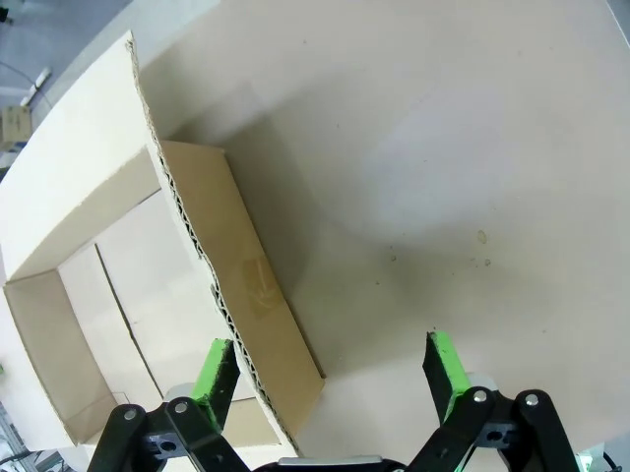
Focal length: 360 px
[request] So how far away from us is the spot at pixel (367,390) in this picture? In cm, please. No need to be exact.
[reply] Depth: 33 centimetres.
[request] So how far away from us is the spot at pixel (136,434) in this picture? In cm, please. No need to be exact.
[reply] Depth: 8 centimetres.
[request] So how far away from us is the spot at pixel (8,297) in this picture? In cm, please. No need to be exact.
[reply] Depth: 36 centimetres.
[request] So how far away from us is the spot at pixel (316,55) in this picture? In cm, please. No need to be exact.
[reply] Depth: 29 centimetres.
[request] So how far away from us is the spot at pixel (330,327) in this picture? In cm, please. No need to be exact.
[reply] Depth: 33 centimetres.
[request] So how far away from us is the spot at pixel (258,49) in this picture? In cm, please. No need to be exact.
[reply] Depth: 30 centimetres.
